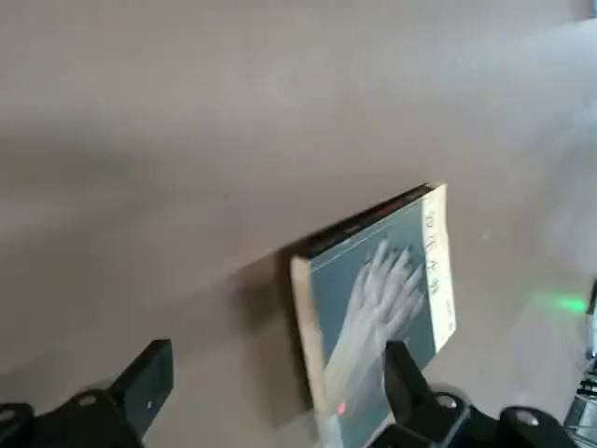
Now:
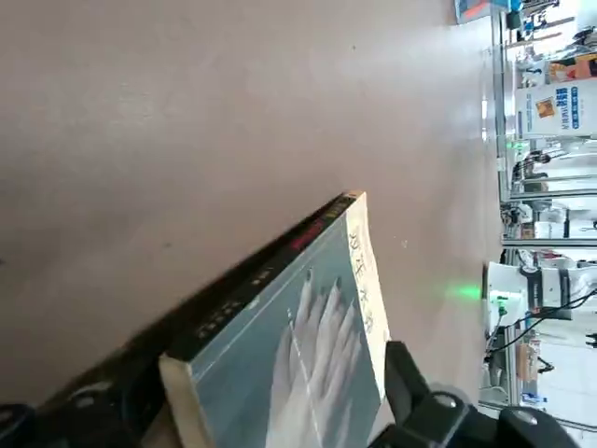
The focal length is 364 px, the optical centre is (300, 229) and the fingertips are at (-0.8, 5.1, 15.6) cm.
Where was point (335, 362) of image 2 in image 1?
[399, 304]
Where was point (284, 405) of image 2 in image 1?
[356, 314]
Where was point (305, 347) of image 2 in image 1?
[376, 283]
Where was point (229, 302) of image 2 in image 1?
[331, 238]
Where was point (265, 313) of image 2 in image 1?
[353, 250]
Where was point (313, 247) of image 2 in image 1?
[392, 217]
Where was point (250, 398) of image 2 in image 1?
[336, 298]
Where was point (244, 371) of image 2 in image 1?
[335, 281]
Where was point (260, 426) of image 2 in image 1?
[340, 318]
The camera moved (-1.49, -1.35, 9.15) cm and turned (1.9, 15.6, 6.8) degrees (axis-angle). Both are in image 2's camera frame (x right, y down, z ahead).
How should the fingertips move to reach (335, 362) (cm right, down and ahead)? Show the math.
Same point in image 1: (399, 304)
Lens distortion: small
With the camera's turn undone = (399, 304) rotated by (-1.9, -15.6, -6.8) degrees = (307, 307)
Parallax in y = 307 - 362 = -55 px
Pixels from centre = 307 - 229 = 78 px
Depth = (focal length * move down - pixels from centre * move ahead) / parallax = (364 * (-1.35) - 78 * 9.15) / (-55) = (-491.4 - 713.7) / (-55) = -1205.1 / (-55) = 21.9 cm
Right of the camera = (x - centre x) * depth / focal length = (335 - 300) * 21.9 / 364 = 2.1 cm
Down from the camera = (y - centre y) * depth / focal length = (362 - 229) * 21.9 / 364 = 8.0 cm
From the fingertips = (right, down, depth) - fingertips = (2.1, 8.0, 21.9) - (-0.8, 5.1, 15.6) = (2.9, 2.9, 6.3) cm
Would the fingertips close on that exact spot? no
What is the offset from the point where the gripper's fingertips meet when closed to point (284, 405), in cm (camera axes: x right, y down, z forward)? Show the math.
Same point in image 1: (356, 314)
Lens distortion: small
With the camera's turn undone = (356, 314) rotated by (-1.9, -15.6, -6.8) degrees = (267, 325)
Parallax in y = 325 - 405 = -80 px
Pixels from centre = 325 - 229 = 96 px
Depth = (focal length * move down - pixels from centre * move ahead) / parallax = (364 * (-1.35) - 96 * 9.15) / (-80) = (-491.4 - 878.4) / (-80) = -1369.8 / (-80) = 17.1 cm
Right of the camera = (x - centre x) * depth / focal length = (284 - 300) * 17.1 / 364 = -0.8 cm
Down from the camera = (y - centre y) * depth / focal length = (405 - 229) * 17.1 / 364 = 8.3 cm
From the fingertips = (right, down, depth) - fingertips = (-0.8, 8.3, 17.1) - (-0.8, 5.1, 15.6) = (0.0, 3.2, 1.5) cm
Would the fingertips close on that exact spot? no
